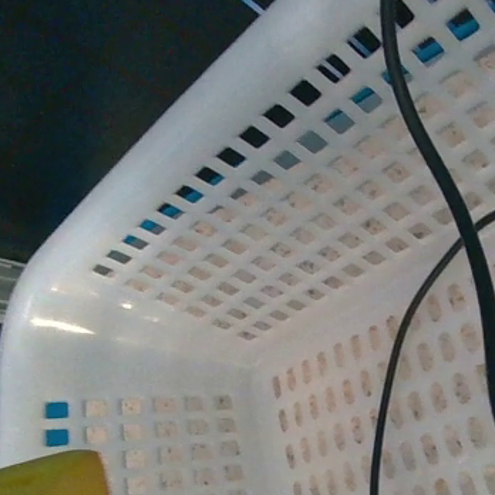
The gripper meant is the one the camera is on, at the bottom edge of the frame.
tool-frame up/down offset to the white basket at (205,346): 6 cm down
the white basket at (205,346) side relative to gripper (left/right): left
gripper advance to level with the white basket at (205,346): 13 cm
